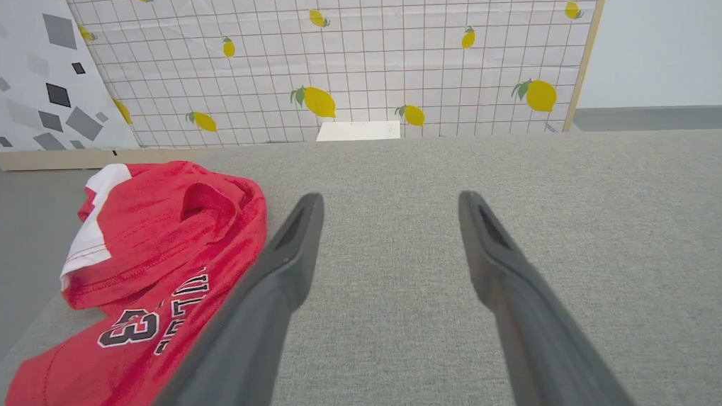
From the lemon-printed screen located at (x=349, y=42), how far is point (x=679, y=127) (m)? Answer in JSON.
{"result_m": 1.118}
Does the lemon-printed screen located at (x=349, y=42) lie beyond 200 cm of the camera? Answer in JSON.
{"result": false}
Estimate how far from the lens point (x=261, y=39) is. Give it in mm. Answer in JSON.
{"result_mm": 827}
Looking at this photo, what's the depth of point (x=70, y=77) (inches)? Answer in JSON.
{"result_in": 36.3}
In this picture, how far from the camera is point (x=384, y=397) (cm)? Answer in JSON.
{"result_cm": 20.8}
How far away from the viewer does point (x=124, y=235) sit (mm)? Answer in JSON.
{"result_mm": 274}
